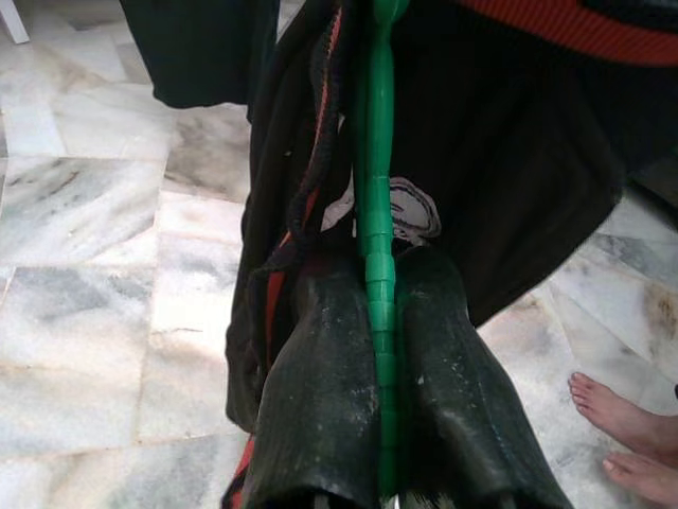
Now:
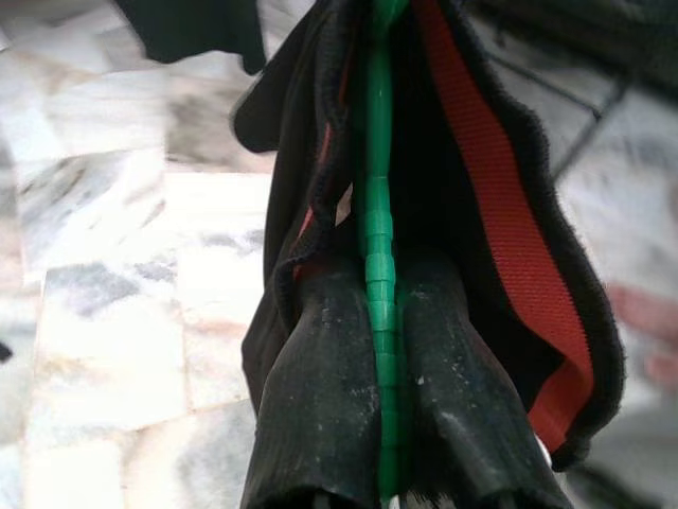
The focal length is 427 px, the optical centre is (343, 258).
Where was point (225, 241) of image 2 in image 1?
[206, 267]
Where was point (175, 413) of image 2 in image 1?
[119, 441]
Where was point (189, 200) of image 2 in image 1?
[178, 222]
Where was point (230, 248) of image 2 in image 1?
[210, 276]
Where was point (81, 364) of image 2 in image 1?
[29, 372]
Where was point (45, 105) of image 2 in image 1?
[53, 102]
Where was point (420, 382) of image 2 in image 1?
on the gripper
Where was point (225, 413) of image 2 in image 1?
[171, 449]
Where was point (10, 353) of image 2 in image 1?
out of view
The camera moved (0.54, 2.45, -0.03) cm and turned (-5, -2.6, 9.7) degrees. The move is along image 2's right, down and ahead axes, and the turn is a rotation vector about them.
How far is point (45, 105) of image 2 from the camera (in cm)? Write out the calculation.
In image 1: (53, 102)
Lens distortion: small
Corrected for the turn = (53, 102) rotated by (5, 2.6, -9.7) degrees = (47, 114)
Disparity in y = 114 − 105 = 9 px, too small to triangulate
Depth ≈ 108.8 cm
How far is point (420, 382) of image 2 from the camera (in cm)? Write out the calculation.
In image 1: it moves with the camera, so can't triangulate
Depth ≈ 5.8 cm
